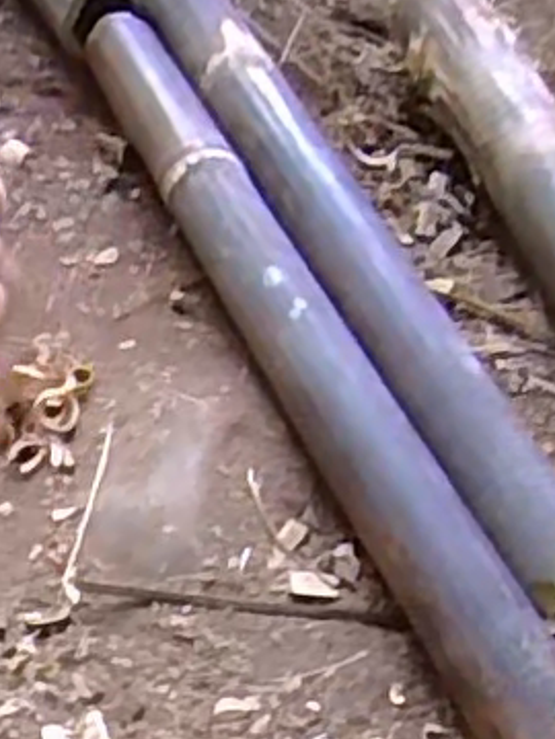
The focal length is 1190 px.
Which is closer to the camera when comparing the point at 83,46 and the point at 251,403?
the point at 251,403

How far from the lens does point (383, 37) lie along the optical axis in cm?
86.5

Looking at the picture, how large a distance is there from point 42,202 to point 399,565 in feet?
1.112

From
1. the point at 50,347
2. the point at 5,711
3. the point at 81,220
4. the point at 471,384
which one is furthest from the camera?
the point at 81,220

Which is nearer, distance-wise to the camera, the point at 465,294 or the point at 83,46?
the point at 465,294

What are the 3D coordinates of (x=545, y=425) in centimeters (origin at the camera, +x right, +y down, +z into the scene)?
(14.7, 3.1, 64.8)

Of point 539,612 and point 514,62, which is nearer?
point 539,612

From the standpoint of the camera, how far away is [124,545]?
0.557m

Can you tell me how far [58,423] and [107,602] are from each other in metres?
0.115

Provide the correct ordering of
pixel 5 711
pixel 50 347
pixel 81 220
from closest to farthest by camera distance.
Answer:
pixel 5 711, pixel 50 347, pixel 81 220

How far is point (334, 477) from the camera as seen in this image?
592 mm

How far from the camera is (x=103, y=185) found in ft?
2.491

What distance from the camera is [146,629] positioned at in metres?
0.536

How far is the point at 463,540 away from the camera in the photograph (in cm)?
53.2

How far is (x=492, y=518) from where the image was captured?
559 mm

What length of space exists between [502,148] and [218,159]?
172 mm

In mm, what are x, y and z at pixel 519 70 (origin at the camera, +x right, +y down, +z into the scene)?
(150, -184, 763)

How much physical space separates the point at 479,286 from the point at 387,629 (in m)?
0.247

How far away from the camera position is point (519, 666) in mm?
489

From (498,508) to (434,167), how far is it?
1.008ft

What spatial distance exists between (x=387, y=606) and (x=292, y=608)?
4.6 cm

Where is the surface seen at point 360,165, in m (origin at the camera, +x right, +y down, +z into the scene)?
(0.054, -0.131, 0.792)

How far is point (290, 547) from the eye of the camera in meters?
0.578
